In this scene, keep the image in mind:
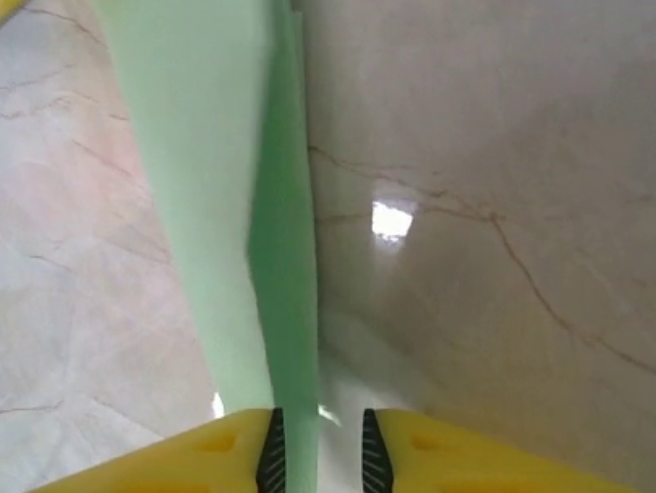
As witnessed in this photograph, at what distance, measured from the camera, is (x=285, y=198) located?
0.09m

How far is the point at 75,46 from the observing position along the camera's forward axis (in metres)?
0.11

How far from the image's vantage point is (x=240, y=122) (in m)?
0.09

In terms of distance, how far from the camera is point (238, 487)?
0.226 ft

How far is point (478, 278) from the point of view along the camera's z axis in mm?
82

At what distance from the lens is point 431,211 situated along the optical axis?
82 millimetres

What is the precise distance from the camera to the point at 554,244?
7.5 cm

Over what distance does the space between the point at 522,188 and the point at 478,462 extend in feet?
0.10

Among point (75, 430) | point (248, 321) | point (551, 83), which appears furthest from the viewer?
point (75, 430)

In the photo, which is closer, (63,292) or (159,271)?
(159,271)

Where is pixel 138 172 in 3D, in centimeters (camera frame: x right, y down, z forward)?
(-3.4, -1.3, 11.4)

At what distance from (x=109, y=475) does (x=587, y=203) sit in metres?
0.06

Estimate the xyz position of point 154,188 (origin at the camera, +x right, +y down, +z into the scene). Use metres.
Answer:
(-0.031, -0.010, 0.112)

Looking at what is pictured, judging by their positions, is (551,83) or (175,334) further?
(175,334)

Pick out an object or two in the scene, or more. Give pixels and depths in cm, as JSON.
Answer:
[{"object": "paper", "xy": [224, 101], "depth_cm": 9.3}]

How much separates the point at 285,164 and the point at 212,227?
0.89 inches

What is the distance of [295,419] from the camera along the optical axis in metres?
0.11

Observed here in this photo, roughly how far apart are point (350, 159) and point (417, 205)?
0.036 ft
